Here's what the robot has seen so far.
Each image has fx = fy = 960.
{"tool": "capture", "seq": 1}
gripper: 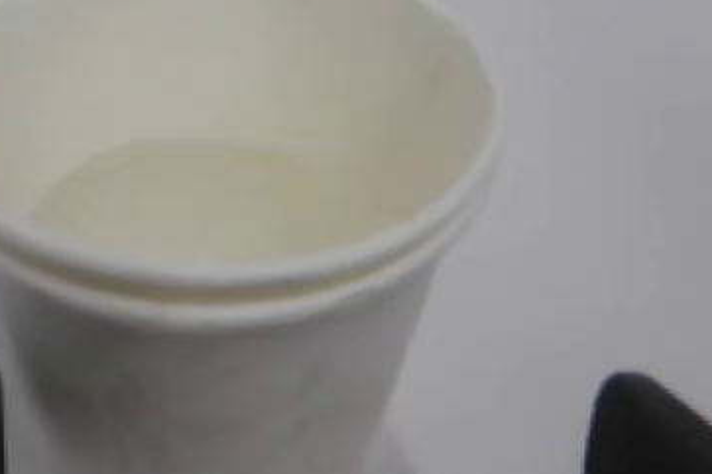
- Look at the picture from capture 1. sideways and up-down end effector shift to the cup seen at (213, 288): 0.9 cm to the left, then 2.9 cm up.
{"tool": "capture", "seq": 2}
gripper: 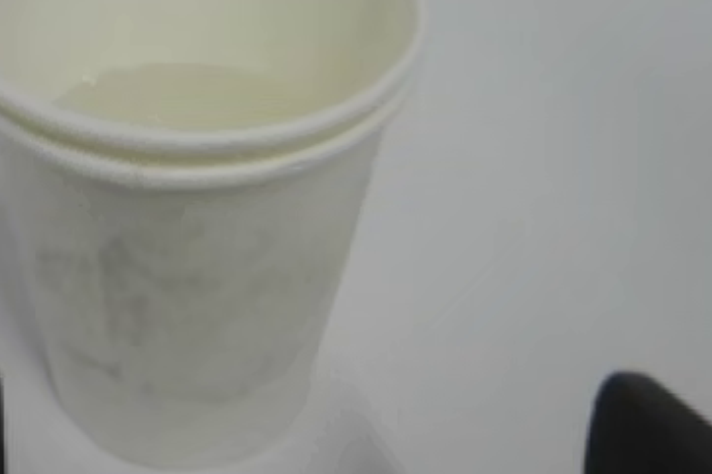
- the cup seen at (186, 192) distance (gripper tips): 3.1 cm.
